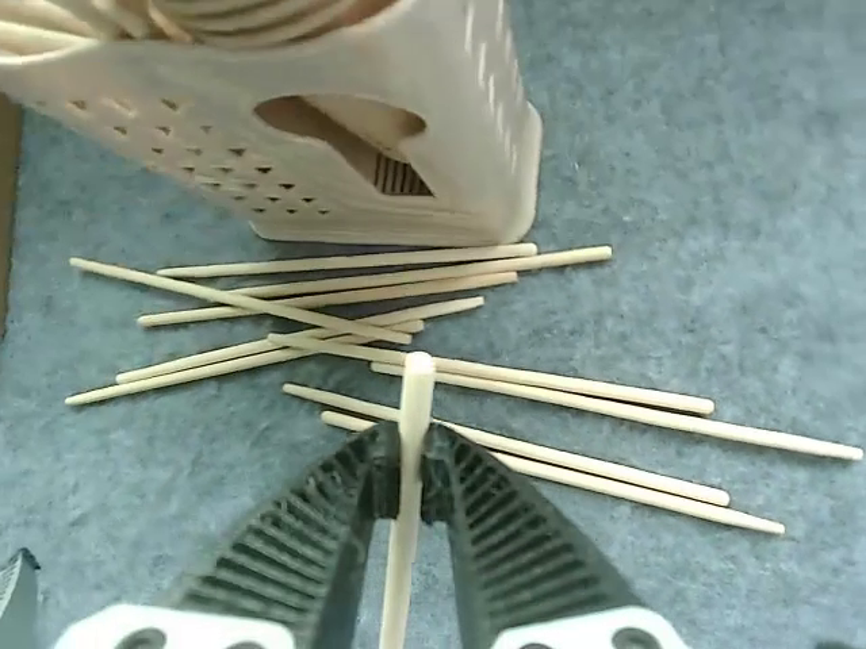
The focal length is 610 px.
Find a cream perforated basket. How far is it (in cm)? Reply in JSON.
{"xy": [214, 118], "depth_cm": 17.4}
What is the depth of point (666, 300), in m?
0.25
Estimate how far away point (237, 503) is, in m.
0.29
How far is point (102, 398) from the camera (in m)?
0.31
